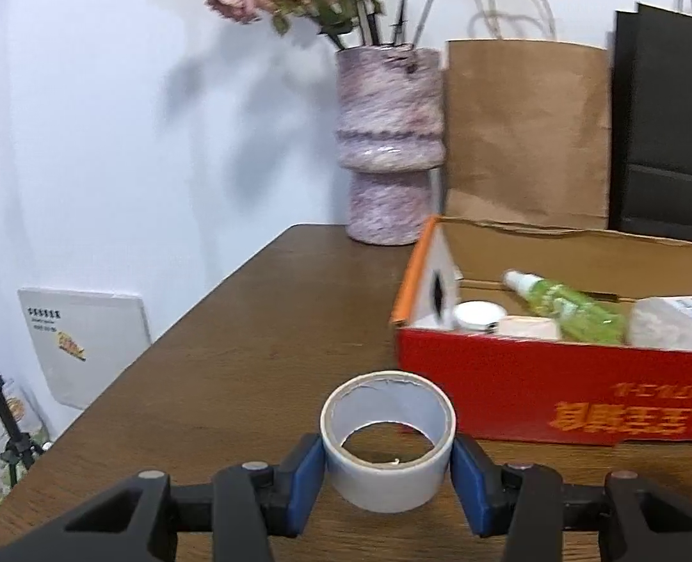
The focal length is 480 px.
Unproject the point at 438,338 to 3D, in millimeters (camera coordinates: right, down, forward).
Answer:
(45, 28, 229)

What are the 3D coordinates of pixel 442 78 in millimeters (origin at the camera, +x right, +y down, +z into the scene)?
(120, -269, 582)

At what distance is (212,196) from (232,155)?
78 millimetres

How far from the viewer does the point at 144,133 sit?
740 millimetres

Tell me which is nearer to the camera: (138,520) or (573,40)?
(138,520)

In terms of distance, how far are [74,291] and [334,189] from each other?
0.626m

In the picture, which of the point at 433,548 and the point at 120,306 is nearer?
the point at 433,548

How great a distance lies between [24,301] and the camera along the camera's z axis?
974 millimetres

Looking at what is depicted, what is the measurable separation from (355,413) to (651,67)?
515 millimetres

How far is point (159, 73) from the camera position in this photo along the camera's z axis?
27.30 inches

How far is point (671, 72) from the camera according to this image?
413 mm

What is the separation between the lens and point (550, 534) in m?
0.067

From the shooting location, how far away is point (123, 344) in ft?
3.019

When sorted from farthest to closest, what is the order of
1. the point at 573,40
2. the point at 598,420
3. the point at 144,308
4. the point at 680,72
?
the point at 144,308 > the point at 573,40 > the point at 680,72 > the point at 598,420

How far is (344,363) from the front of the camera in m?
0.340

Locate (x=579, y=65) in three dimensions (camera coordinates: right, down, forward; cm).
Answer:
(27.2, -26.8, 48.6)

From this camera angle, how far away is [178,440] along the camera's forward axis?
266 mm

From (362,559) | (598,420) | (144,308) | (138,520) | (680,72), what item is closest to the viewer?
(138,520)

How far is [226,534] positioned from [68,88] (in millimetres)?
941

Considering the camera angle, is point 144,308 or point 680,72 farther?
point 144,308

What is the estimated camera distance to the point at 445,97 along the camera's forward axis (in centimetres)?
58.3

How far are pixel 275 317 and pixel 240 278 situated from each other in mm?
114

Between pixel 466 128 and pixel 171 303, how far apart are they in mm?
603
